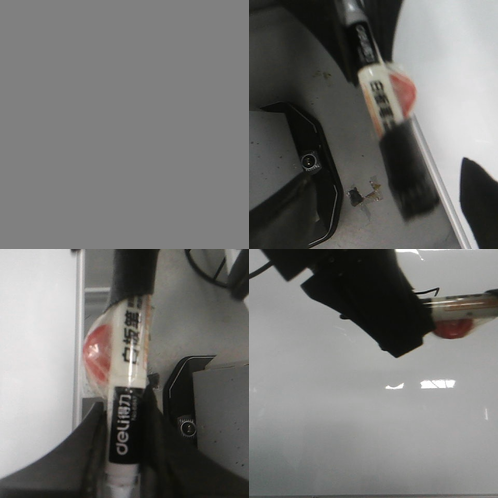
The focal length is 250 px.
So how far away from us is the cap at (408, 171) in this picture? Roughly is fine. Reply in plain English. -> From where the picture was taken, the cap at (408, 171) is about 4 inches away.
